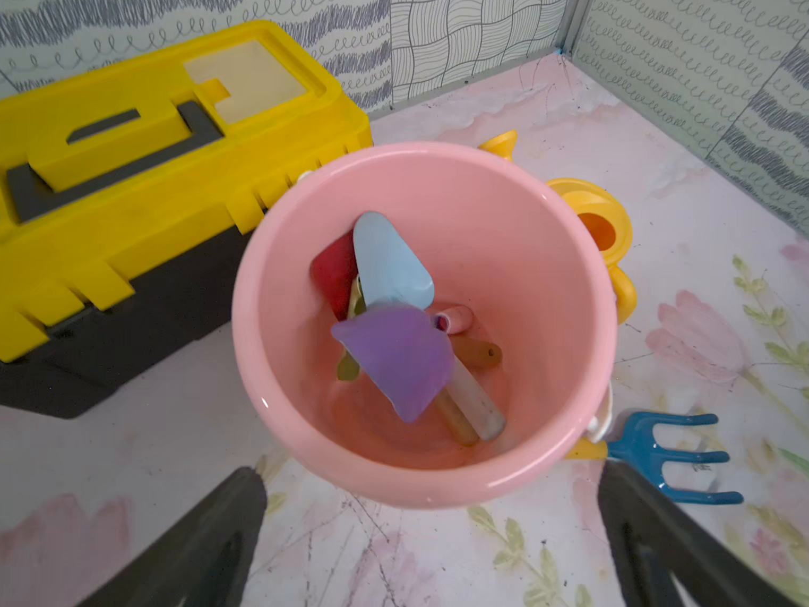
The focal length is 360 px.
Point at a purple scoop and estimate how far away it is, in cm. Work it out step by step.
Position in the image: (393, 340)
Edges: (368, 309), (437, 393)
Apparent size = sqrt((437 - 368)**2 + (393 - 309)**2) = 109 px
Actual size ~ 6.7 cm
Depth = focal length * actual size / apparent size = 360 * 6.7 / 109 = 22.1 cm
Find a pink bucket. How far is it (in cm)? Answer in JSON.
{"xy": [503, 245], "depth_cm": 29.2}
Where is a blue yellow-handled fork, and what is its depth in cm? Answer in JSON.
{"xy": [637, 449], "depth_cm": 33.1}
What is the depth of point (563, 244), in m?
0.23
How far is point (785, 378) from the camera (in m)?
0.38
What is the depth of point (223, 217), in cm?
27.1
